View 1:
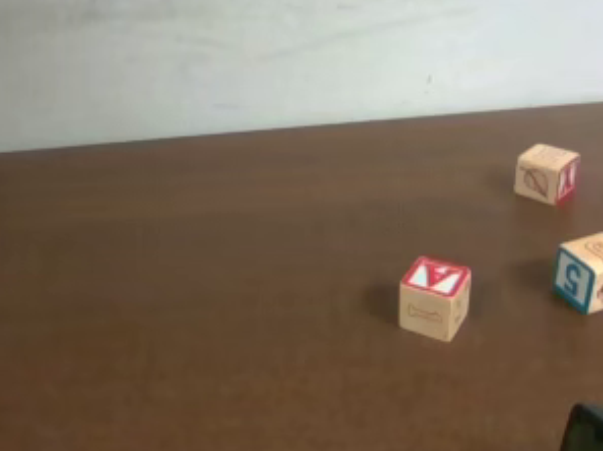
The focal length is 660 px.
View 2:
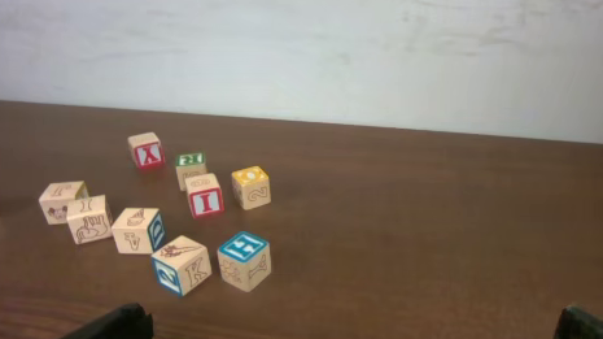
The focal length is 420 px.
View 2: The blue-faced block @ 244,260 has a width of 4.6 centimetres.
